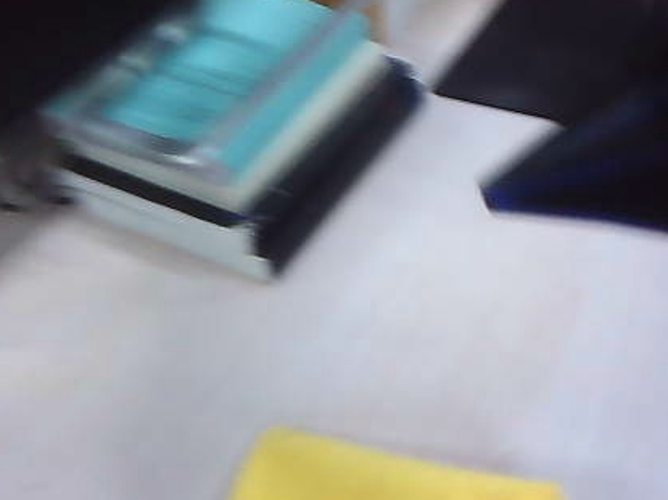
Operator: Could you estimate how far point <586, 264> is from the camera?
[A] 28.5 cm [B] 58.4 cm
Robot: [B]
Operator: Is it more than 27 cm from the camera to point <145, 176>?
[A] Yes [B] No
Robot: [A]
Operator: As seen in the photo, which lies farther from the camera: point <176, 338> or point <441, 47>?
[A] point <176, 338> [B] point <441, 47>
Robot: [B]
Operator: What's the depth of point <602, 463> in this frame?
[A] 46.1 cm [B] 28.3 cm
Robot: [A]
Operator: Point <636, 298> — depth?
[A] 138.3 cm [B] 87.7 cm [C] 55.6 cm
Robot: [C]
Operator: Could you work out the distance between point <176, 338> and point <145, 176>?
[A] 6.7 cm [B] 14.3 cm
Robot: [B]
